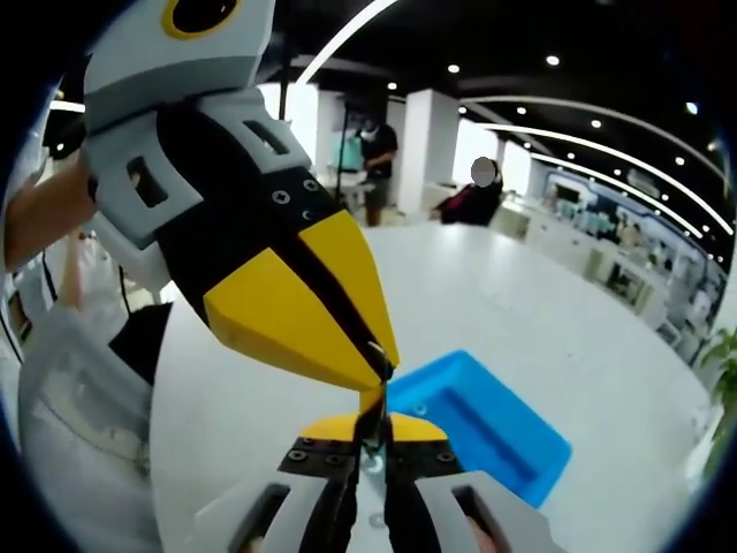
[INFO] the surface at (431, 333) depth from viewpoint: 364 mm
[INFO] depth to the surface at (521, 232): 2462 mm
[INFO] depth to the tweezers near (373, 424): 87 mm
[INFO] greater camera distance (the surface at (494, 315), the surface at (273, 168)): The surface at (494, 315)
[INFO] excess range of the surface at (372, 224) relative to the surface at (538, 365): 2096 mm
